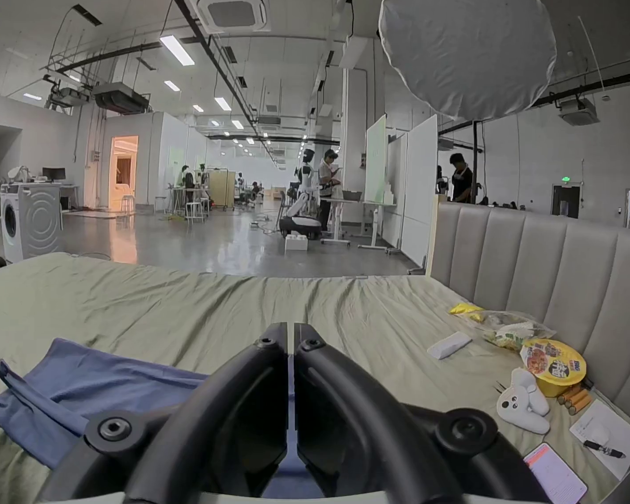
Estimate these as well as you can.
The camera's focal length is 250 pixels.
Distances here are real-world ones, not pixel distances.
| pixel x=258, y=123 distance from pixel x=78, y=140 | 219 in |
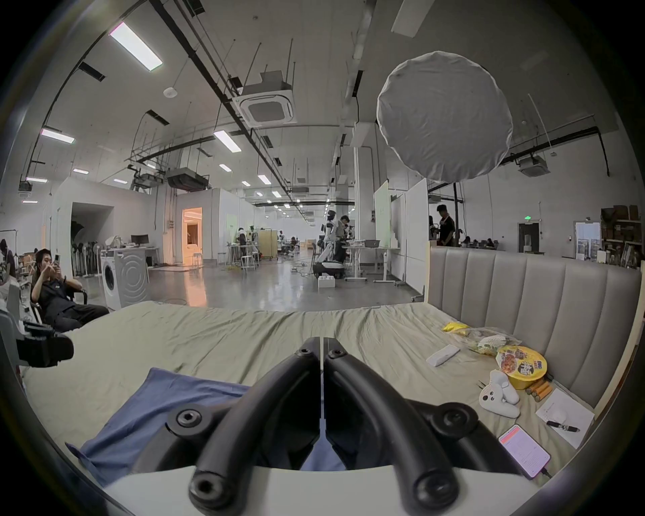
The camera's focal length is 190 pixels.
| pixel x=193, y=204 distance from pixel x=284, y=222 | 151 in |
